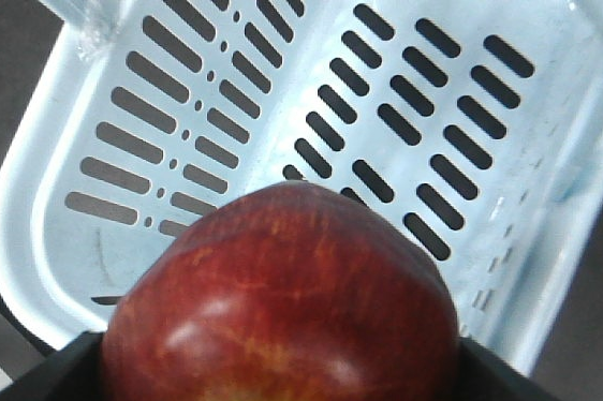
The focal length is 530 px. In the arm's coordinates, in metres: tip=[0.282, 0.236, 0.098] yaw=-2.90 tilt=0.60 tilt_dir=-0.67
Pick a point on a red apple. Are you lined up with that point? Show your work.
Red apple: at (280, 343)
Spot straight below the gripper: (283, 378)
Offset right in the picture ≈ 0.011 m
Offset up in the picture ≈ 0.011 m
Picture right, in the arm's axes = (cos(yaw), sin(yaw)) = (cos(-2.90), sin(-2.90)) = (-0.971, -0.239)
Picture up, in the arm's axes = (-sin(yaw), cos(yaw)) = (0.239, -0.971)
Move = offset right * picture right + offset up * picture up = 0.011 * (-0.971, -0.239) + 0.011 * (0.239, -0.971) = (-0.008, -0.013) m
Goal = tip + move = (0.282, 0.236) + (-0.008, -0.013) = (0.274, 0.223) m
Length of the move = sqrt((-0.008)^2 + (-0.013)^2) = 0.015 m
Lined up (within 0.02 m)? 0.015 < 0.02, so yes
